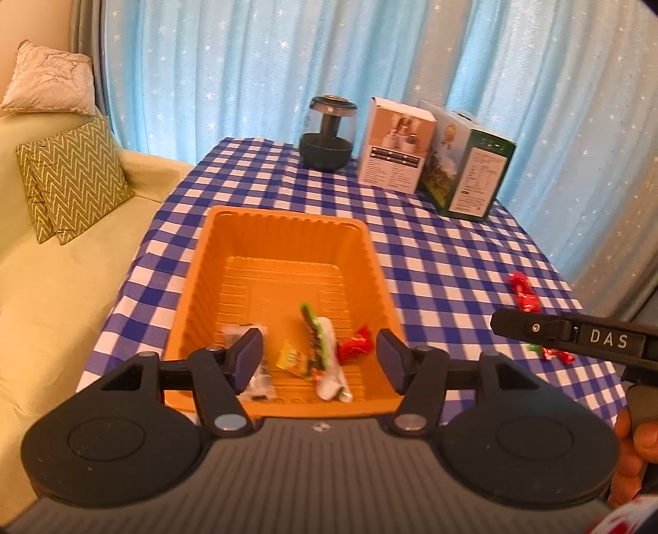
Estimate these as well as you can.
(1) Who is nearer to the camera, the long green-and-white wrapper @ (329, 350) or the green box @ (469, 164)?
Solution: the long green-and-white wrapper
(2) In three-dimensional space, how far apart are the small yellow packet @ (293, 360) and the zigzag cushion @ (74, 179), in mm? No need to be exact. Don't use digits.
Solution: one thousand thirty-eight millimetres
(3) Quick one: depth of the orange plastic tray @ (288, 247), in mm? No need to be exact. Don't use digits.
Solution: four hundred twenty-one millimetres
